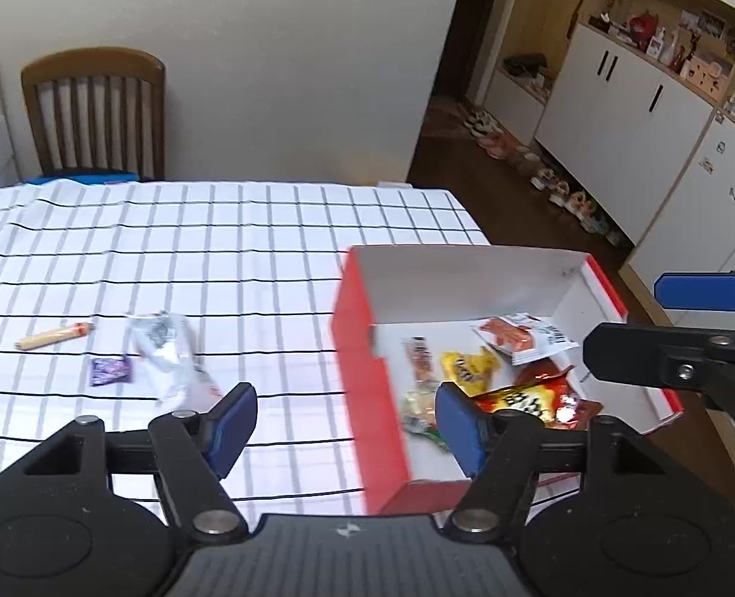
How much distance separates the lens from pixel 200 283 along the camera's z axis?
0.46 m

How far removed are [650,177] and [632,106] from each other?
0.37 metres

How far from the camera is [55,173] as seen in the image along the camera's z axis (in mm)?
1027

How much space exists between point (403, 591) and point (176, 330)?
1.197 ft

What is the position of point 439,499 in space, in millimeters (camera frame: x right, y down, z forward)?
(53, 145, 293)

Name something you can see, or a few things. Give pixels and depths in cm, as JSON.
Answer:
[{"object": "wooden slat-back chair", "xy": [95, 110], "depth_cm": 97.1}, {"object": "white grid-lined cloth", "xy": [174, 246], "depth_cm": 48.6}]

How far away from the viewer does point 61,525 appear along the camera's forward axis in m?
0.05

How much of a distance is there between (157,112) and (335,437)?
0.95 m

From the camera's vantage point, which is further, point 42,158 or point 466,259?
point 42,158

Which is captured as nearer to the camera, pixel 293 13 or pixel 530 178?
pixel 293 13

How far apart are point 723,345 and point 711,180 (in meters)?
1.96

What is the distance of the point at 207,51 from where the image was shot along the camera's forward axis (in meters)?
0.99

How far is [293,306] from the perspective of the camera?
1.528 ft

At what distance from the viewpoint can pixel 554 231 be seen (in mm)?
2131

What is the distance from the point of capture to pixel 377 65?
1.16m

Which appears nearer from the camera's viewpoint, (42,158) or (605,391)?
(605,391)

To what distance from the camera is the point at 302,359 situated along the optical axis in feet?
1.39

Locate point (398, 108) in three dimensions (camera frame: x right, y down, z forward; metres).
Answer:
(0.101, -0.595, 1.295)
